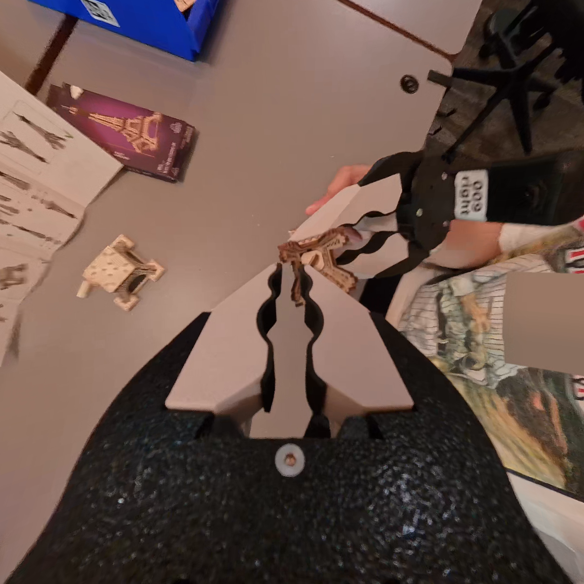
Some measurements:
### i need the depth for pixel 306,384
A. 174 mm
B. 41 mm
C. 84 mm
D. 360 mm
C

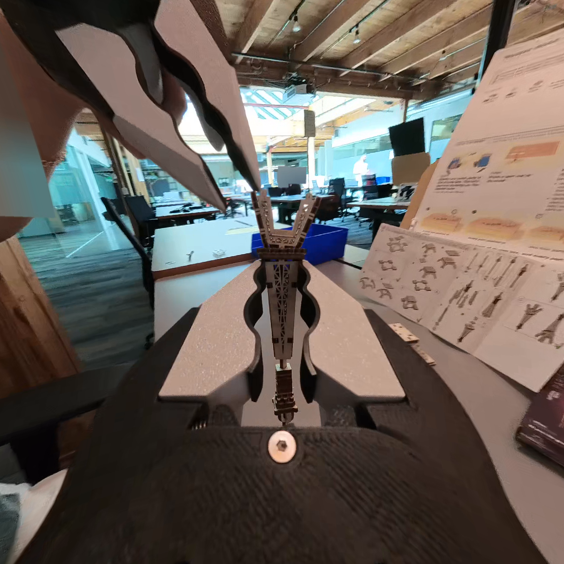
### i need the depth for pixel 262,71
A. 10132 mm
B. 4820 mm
B

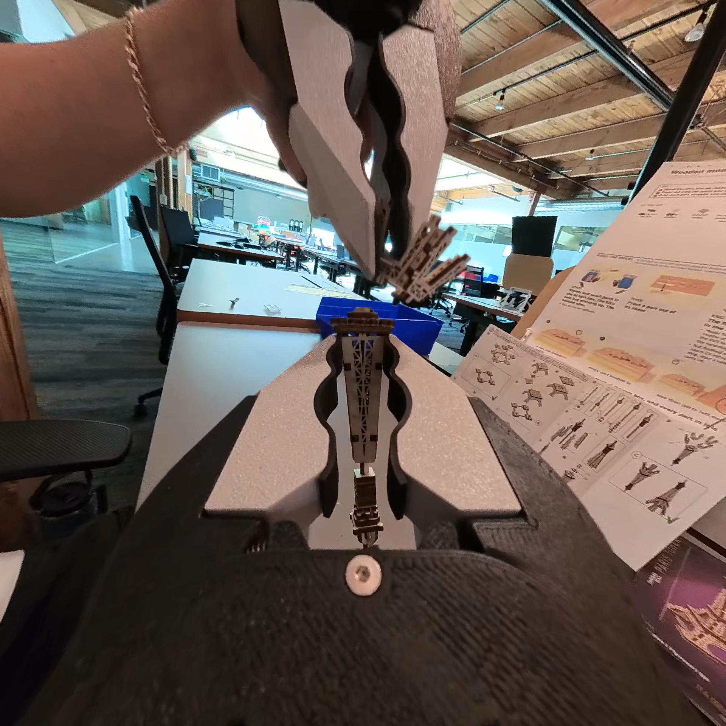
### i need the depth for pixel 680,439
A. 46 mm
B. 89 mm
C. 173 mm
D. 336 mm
D

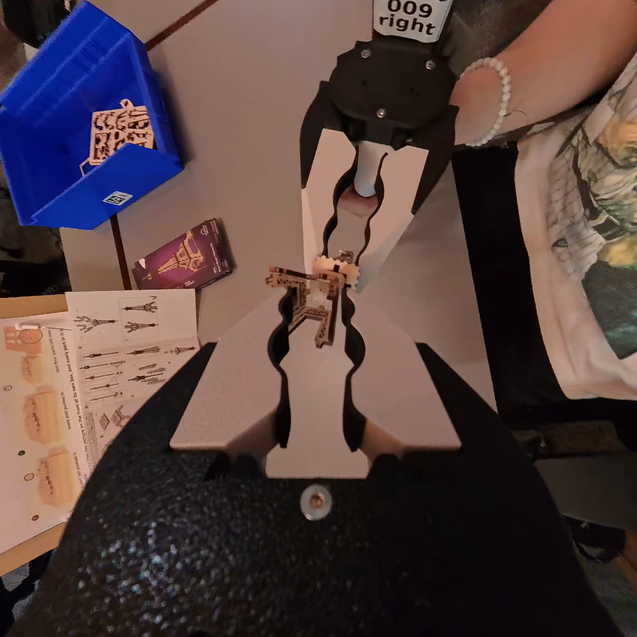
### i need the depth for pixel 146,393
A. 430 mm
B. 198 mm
A

